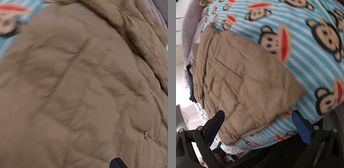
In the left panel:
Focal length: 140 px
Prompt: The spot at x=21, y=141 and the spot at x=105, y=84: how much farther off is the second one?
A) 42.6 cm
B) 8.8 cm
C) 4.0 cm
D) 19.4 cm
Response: B) 8.8 cm

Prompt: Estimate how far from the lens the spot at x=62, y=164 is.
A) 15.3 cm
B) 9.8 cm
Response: A) 15.3 cm

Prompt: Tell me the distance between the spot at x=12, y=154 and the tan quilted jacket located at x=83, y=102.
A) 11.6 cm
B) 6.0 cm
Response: A) 11.6 cm

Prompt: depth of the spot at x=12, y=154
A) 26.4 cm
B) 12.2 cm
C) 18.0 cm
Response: B) 12.2 cm

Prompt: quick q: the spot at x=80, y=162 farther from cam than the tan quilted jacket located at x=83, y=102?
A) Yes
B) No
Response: B) No

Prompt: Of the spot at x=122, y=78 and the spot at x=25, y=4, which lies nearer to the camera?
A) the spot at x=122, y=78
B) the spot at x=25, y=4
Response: B) the spot at x=25, y=4

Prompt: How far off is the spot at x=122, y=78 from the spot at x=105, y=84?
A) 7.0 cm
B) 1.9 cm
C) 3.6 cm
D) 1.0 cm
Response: C) 3.6 cm

